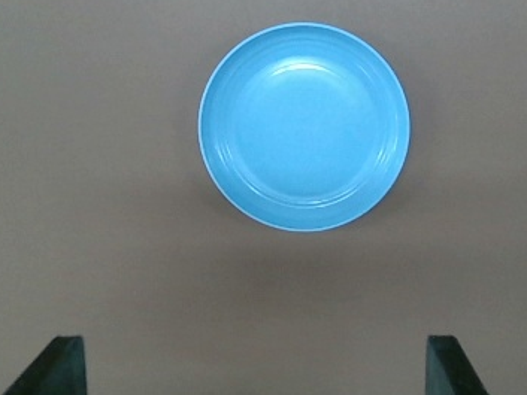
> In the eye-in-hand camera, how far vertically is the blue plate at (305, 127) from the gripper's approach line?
1.2 inches up.
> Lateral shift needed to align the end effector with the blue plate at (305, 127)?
0.8 inches to the right.
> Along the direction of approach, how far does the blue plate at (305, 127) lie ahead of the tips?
15.8 inches.
